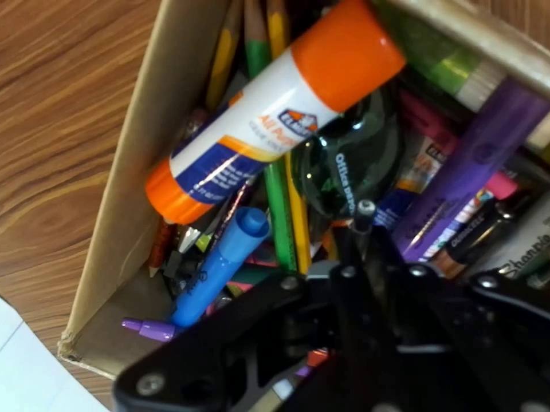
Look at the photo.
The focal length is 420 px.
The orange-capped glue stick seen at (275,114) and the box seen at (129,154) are 52 millimeters apart.
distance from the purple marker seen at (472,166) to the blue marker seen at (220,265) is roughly 119 millimeters
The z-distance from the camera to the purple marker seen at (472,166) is 153 millimeters.
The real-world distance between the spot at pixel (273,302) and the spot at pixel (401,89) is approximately 103 millimeters.
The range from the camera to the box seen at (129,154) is 143 millimeters.
